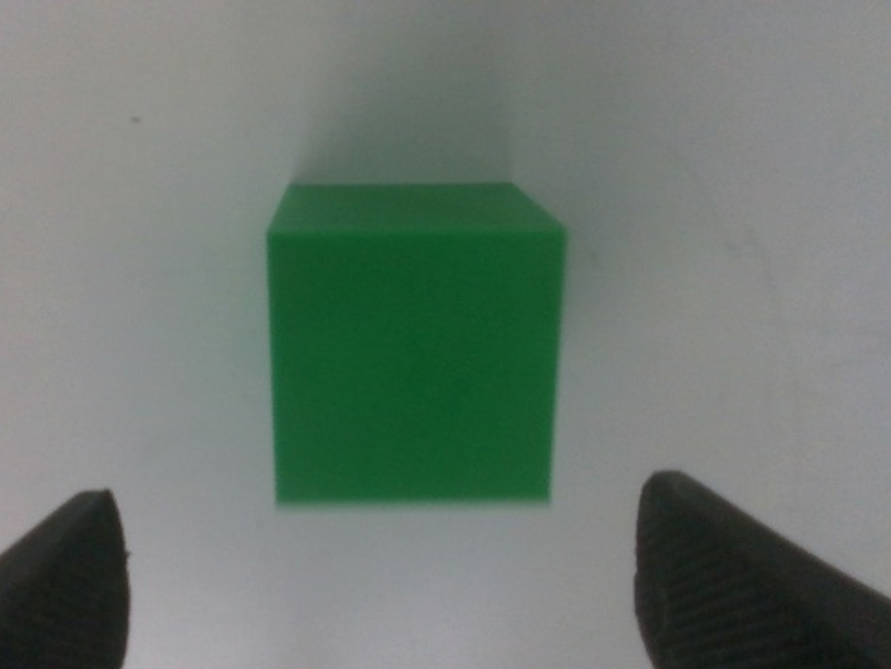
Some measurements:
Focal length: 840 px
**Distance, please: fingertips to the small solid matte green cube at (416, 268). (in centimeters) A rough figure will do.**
4

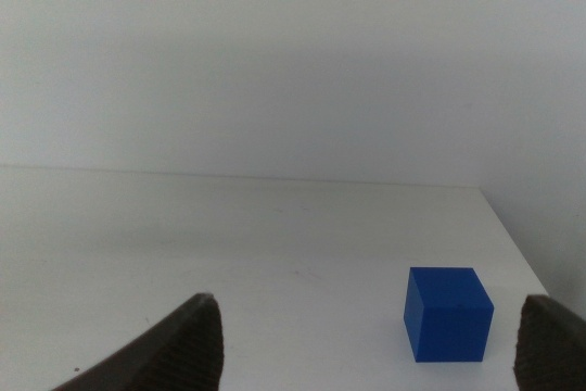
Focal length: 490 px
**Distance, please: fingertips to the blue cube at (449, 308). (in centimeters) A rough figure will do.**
23

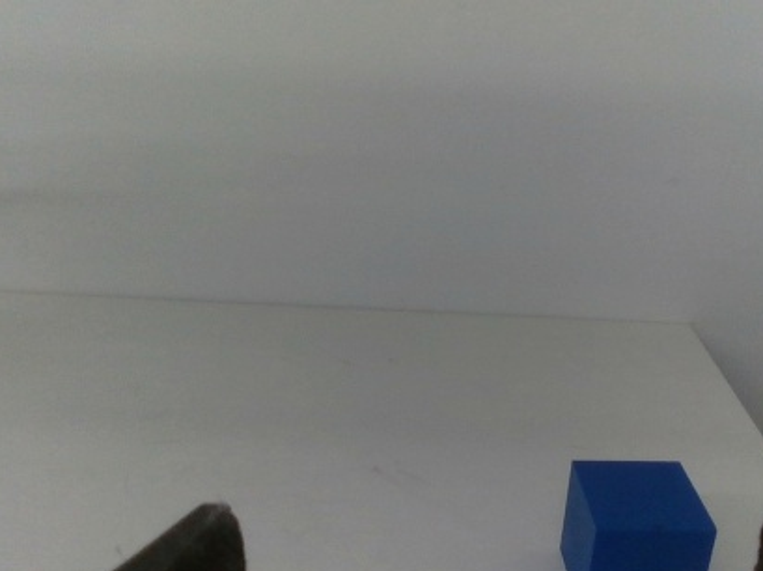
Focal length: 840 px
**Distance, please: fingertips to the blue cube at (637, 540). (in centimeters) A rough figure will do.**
23

